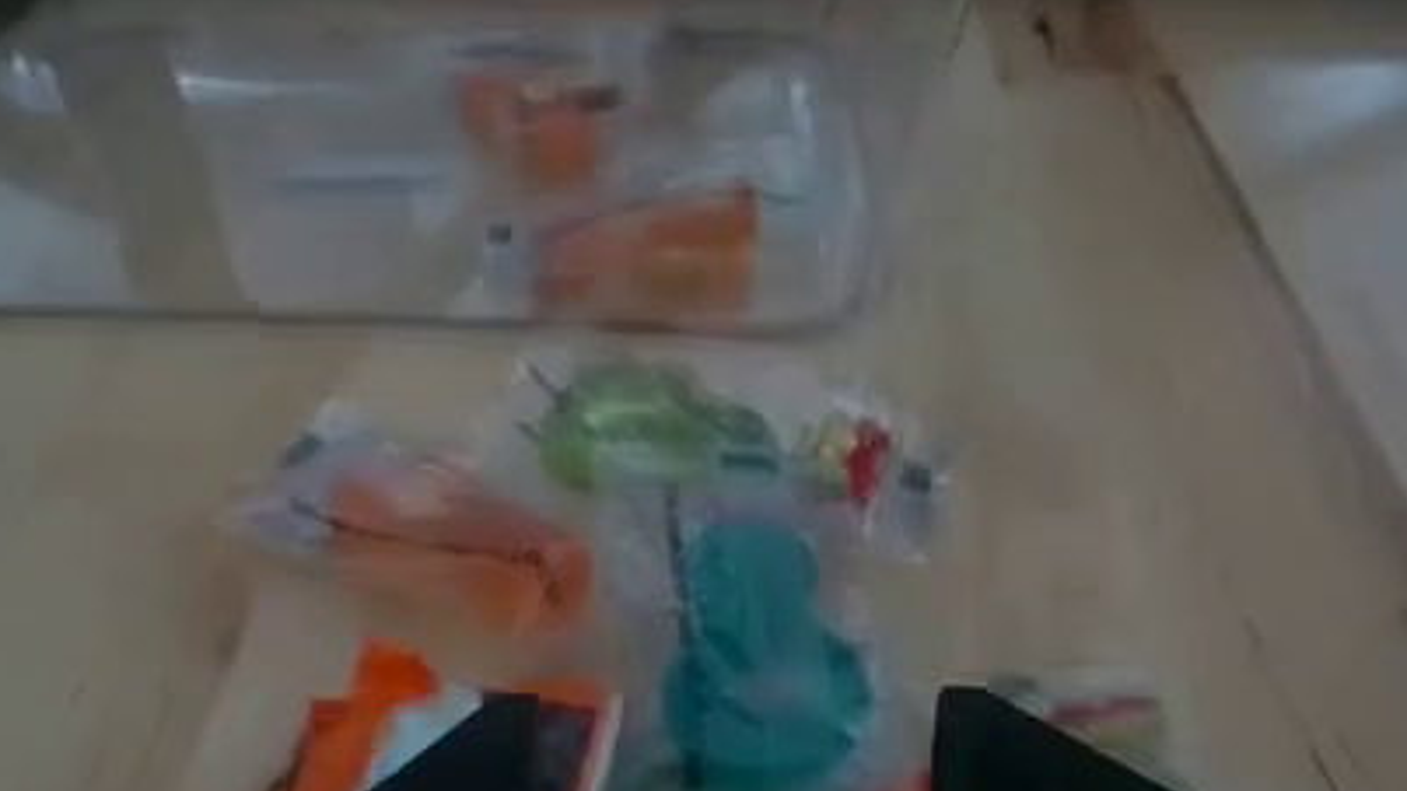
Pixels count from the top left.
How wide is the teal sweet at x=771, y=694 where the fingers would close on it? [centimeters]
2.3 centimeters.
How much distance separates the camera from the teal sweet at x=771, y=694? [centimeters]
13.5 centimeters.
